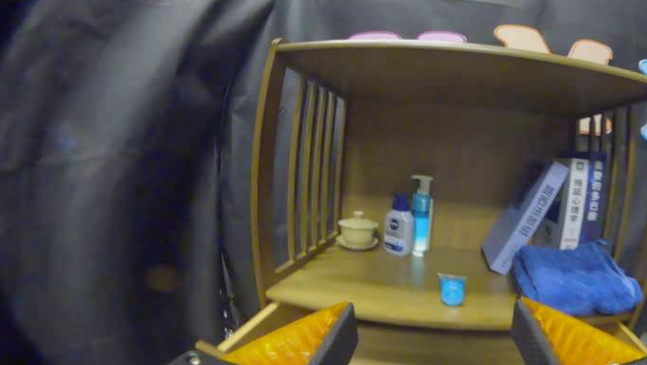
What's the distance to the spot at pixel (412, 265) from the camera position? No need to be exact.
~55cm
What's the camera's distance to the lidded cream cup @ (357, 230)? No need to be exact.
~62cm
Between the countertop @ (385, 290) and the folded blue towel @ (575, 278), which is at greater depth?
the countertop
